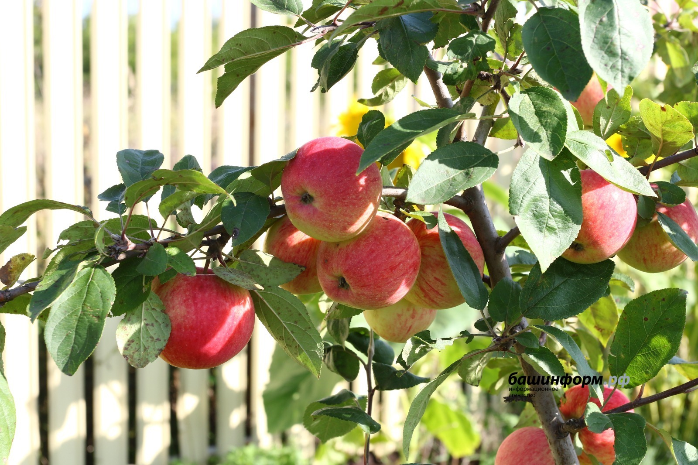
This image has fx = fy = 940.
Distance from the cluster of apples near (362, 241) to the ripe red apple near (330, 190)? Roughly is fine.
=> 6 centimetres
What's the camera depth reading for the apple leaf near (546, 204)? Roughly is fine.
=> 59 centimetres
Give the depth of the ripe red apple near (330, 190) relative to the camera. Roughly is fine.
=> 65 centimetres
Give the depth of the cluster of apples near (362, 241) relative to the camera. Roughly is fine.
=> 69 centimetres
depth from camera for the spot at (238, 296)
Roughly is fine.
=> 69 centimetres
